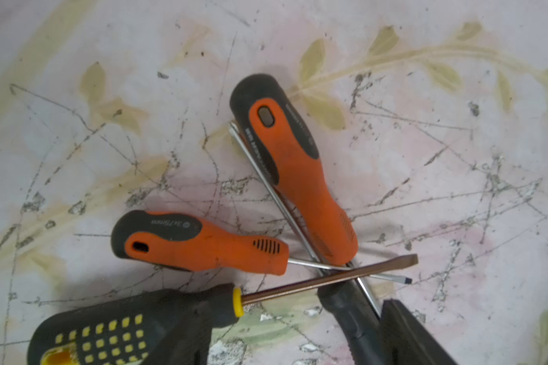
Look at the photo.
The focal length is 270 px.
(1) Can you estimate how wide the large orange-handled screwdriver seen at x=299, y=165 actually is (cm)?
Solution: 2.6 centimeters.
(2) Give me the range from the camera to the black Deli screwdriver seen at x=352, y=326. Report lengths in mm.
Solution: 144 millimeters.
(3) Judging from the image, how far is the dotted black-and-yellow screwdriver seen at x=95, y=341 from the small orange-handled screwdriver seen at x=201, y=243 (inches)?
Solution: 2.3 inches.
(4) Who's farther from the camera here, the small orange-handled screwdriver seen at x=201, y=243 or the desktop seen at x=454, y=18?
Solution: The desktop.
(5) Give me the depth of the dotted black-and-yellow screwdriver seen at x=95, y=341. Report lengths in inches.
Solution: 4.6 inches.
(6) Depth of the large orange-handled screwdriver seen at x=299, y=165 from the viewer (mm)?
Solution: 126 millimeters.
